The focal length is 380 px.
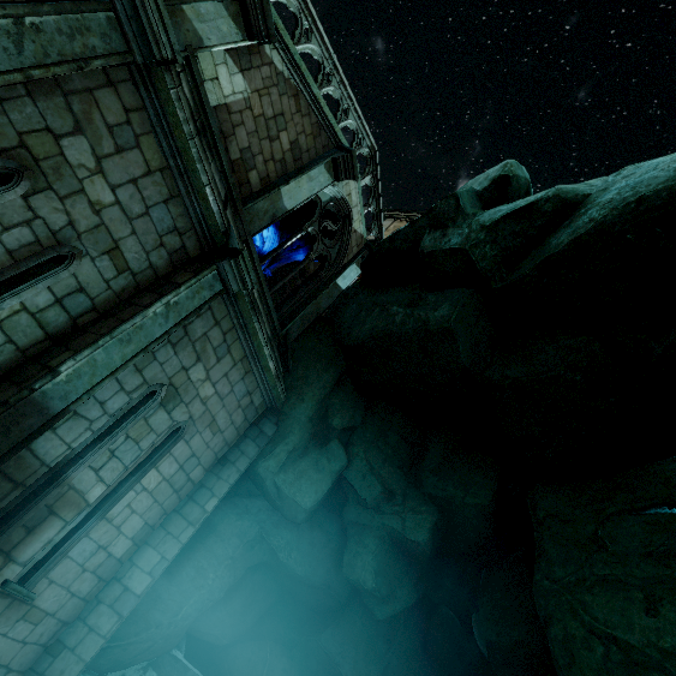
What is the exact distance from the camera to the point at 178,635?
7726mm

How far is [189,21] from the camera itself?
6340mm

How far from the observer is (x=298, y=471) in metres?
8.60

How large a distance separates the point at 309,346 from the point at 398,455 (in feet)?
12.0

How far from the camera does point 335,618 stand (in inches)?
427

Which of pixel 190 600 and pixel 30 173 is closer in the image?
pixel 30 173

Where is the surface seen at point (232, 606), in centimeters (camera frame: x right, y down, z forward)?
(-248, 637, 884)

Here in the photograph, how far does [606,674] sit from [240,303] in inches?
329

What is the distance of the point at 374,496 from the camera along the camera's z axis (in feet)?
29.2

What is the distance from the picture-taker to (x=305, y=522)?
9.21 meters

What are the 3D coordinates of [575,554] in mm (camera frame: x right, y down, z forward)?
(4337, 3949, 6674)

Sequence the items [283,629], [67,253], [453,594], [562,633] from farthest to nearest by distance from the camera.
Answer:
[283,629]
[453,594]
[562,633]
[67,253]

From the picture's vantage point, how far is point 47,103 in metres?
4.52

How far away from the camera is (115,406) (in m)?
5.87

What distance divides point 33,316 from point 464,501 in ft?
28.2

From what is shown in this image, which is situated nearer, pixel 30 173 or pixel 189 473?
pixel 30 173

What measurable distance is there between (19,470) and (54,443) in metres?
0.45

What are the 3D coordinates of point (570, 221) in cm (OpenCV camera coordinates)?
(407, -201, 669)

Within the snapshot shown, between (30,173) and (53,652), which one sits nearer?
(30,173)

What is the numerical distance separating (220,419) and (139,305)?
321 cm

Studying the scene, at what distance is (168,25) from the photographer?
4600 millimetres

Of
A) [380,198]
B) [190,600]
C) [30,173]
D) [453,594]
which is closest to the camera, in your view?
[30,173]

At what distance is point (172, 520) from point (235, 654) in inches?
283
